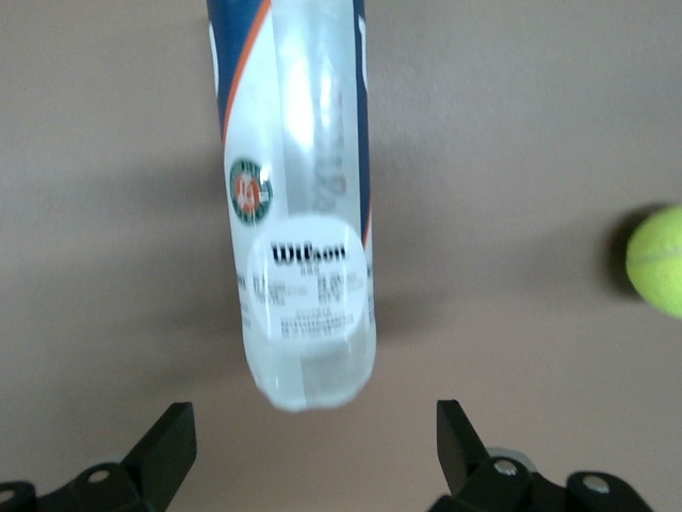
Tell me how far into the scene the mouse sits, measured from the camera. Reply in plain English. I don't see the mouse anywhere in the frame.
How far away from the viewer does the can sit? Reply in plain English. Relative to the camera, the can sits at a depth of 186 millimetres.
